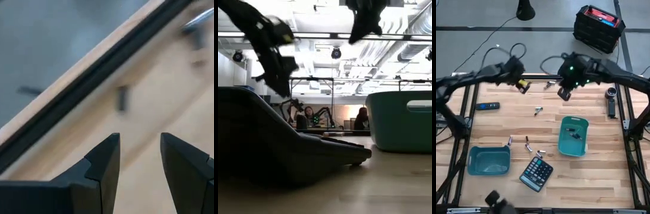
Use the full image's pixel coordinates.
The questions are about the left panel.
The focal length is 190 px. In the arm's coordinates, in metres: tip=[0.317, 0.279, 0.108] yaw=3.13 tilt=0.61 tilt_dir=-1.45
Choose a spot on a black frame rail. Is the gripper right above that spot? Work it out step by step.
Black frame rail: at (82, 89)
Where the gripper would land: (144, 150)
Offset right in the picture ≈ -0.073 m
Offset up in the picture ≈ 0.074 m
Picture right, in the arm's axes = (cos(yaw), sin(yaw)) = (cos(3.13), sin(3.13)) = (-1.000, 0.012)
Picture up, in the arm's axes = (-sin(yaw), cos(yaw)) = (-0.012, -1.000)
Move = offset right × picture right + offset up × picture up = -0.073 × (-1.000, 0.012) + 0.074 × (-0.012, -1.000) = (0.072, -0.075) m
Target = tip + move = (0.317, 0.279) + (0.072, -0.075) = (0.389, 0.204) m
Distance to move = √(0.072² + (-0.075)²) = 0.104 m
Lined up (within 0.02 m)? 0.104 ≥ 0.02, so no
